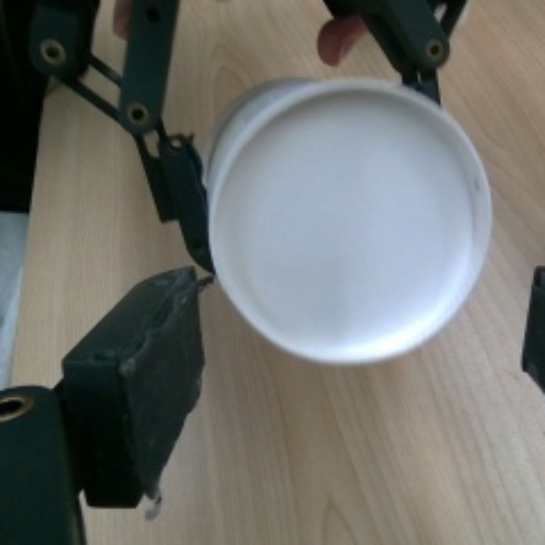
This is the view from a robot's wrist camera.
Prompt: open gripper how much for the white paper cup at <350, 223>? Answer in a sentence.
Response: A gripper closing on the white paper cup at <350, 223> needs an opening of about 65 mm.

